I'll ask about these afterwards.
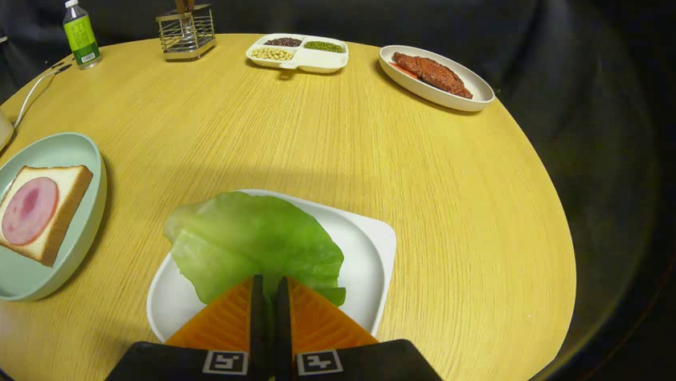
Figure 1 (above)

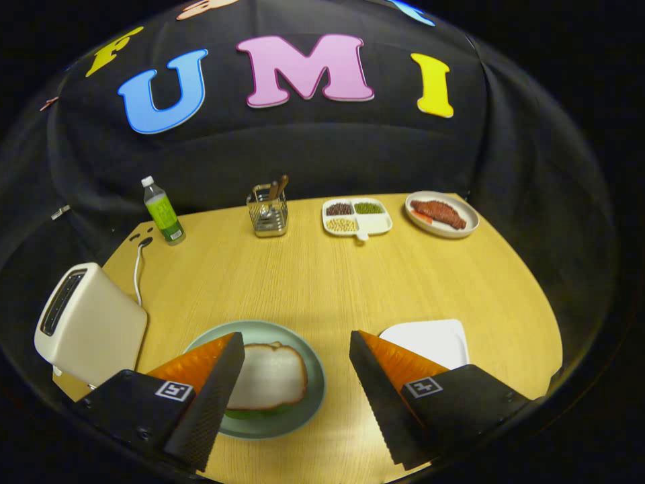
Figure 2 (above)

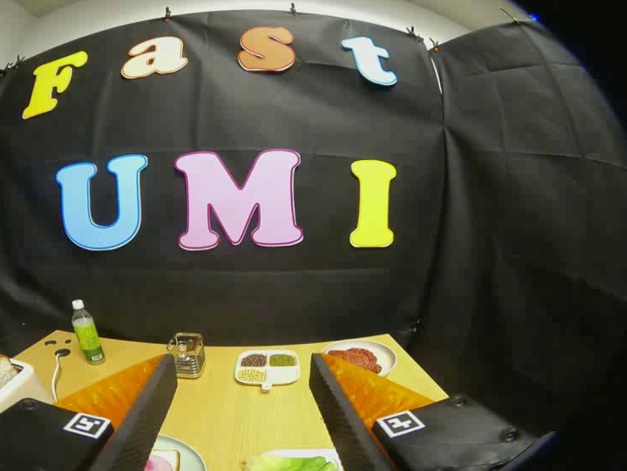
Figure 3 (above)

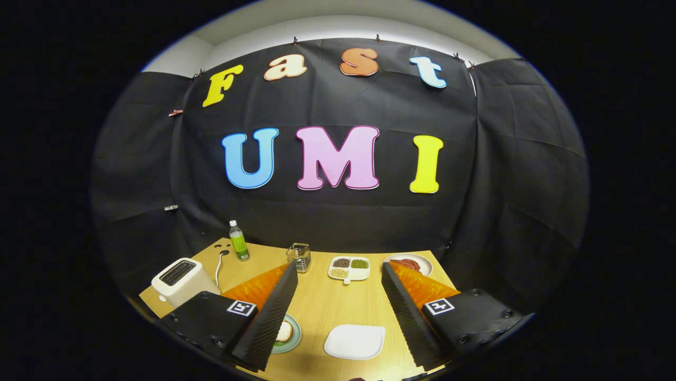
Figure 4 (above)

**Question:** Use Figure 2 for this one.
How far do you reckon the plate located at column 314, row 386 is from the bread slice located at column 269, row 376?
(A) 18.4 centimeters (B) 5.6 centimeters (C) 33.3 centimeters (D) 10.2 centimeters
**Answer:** B

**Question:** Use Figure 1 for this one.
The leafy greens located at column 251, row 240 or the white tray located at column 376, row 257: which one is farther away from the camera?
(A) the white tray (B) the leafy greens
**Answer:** A

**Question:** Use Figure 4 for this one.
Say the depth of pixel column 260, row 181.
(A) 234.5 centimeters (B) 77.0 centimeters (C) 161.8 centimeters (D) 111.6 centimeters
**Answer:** B

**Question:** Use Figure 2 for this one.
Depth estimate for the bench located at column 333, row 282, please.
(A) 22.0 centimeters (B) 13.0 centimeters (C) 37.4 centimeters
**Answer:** C

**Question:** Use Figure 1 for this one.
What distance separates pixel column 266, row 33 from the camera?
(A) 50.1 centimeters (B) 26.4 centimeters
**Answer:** A

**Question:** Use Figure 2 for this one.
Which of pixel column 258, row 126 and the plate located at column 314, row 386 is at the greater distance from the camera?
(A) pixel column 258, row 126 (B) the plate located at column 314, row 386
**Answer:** A

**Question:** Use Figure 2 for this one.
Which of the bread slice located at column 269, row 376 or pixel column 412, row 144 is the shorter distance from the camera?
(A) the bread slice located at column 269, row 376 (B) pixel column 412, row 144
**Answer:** A

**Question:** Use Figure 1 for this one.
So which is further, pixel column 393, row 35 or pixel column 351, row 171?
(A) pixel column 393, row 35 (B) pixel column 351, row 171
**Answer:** A

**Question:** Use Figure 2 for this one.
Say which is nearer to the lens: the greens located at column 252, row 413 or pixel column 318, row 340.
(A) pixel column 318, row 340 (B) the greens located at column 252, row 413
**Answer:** B

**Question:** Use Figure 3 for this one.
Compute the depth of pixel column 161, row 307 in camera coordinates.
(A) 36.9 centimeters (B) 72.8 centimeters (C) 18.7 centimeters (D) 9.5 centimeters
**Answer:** B

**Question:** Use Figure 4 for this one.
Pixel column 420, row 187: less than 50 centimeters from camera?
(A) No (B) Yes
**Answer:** A

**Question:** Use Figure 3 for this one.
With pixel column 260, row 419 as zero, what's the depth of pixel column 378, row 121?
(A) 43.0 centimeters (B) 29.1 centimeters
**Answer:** A

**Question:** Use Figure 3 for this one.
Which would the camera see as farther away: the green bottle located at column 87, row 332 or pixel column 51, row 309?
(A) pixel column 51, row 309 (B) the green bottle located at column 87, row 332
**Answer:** A

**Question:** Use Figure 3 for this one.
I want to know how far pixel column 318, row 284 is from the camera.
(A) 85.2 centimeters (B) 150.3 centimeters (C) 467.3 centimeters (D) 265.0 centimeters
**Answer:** A

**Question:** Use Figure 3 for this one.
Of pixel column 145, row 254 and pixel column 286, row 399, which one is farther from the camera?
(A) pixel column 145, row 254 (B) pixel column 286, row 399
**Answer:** A

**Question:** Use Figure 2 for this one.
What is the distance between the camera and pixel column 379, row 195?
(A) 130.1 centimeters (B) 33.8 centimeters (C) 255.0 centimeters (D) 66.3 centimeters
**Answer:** D

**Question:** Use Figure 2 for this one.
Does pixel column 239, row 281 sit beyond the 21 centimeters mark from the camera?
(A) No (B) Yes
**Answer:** B

